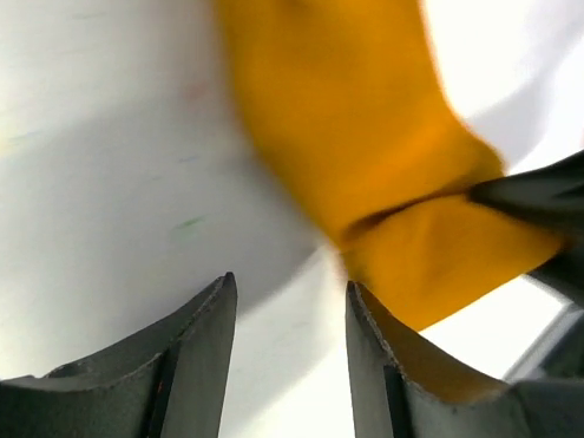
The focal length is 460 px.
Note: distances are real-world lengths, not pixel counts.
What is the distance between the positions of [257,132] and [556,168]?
11.6 centimetres

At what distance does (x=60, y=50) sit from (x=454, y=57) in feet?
0.477

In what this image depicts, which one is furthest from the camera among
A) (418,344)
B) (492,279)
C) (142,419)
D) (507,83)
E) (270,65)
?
(507,83)

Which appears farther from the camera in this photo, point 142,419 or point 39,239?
point 39,239

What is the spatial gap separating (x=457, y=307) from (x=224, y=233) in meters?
0.090

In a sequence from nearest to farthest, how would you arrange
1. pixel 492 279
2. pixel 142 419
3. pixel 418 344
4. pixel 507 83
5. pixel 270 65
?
pixel 142 419
pixel 418 344
pixel 270 65
pixel 492 279
pixel 507 83

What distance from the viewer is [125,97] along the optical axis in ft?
0.395

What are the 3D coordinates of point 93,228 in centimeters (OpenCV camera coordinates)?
(-5.3, 0.3, 12.4)

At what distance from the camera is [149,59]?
4.77 inches

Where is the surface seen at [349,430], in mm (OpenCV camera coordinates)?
(28, 101, 216)

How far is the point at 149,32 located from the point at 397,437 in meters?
0.109

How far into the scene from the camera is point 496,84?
20.8 centimetres

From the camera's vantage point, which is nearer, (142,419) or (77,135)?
(142,419)

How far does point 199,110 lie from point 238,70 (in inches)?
0.64

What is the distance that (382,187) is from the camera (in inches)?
6.62

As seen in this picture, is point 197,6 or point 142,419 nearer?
point 142,419

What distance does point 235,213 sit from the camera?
14.8cm

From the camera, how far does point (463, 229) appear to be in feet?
0.560

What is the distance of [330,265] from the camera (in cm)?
17.9

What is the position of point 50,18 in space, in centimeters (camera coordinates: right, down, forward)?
(-5.5, -4.5, 10.7)

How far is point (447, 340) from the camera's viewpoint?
0.244 m

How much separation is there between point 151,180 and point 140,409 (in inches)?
2.97

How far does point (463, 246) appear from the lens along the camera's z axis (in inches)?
6.64
